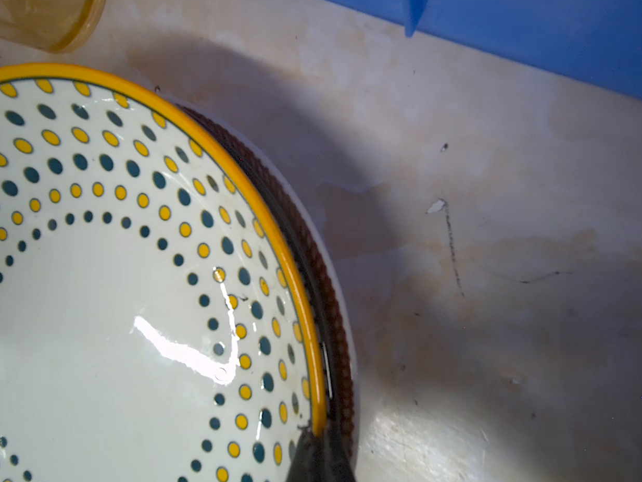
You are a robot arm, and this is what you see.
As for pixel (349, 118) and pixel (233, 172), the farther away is pixel (349, 118).
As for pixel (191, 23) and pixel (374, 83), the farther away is pixel (191, 23).
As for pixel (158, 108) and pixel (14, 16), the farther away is pixel (14, 16).
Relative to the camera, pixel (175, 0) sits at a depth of 0.17m.
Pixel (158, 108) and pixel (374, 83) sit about 0.08m from each other.
